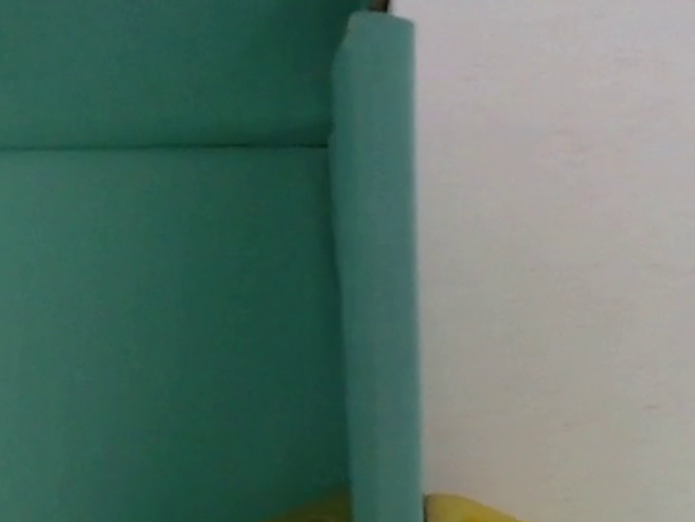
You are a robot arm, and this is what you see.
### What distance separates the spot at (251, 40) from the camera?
89 mm

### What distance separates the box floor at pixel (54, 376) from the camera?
86 mm

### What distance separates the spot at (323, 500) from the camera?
90 mm

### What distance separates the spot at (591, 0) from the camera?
101 mm

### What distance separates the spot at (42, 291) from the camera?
86 mm

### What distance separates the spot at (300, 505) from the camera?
91 mm

